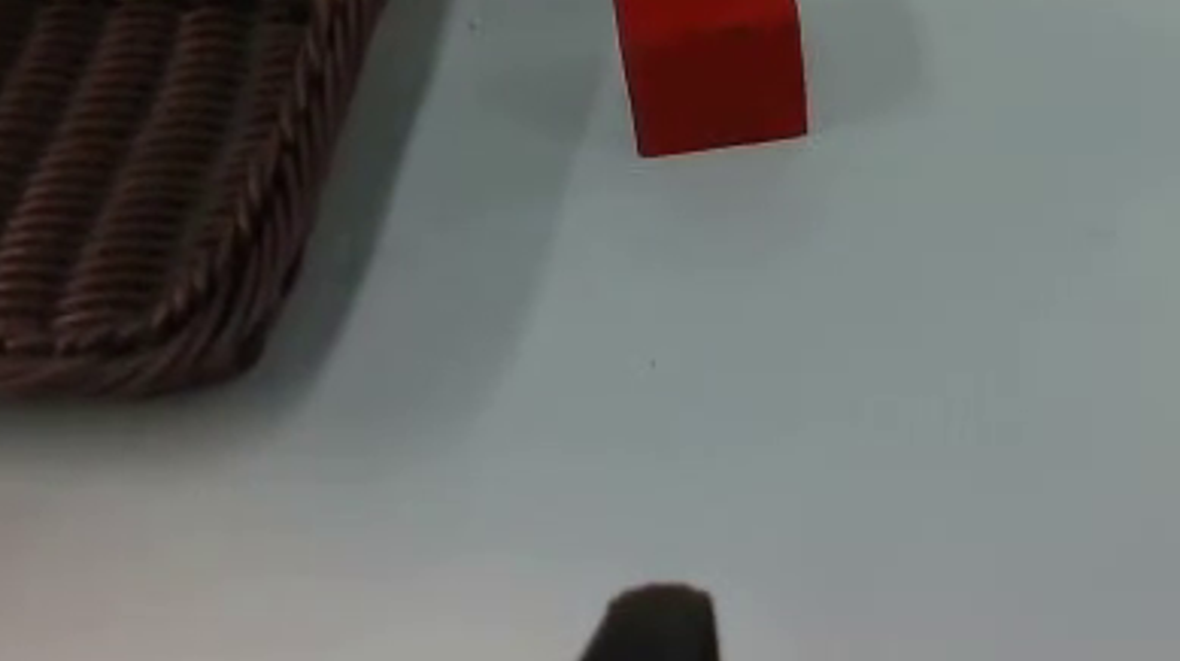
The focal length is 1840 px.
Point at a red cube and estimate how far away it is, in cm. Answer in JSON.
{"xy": [708, 25], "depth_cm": 47.7}
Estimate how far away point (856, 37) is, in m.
0.54
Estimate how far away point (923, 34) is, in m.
0.54
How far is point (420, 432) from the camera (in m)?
0.46
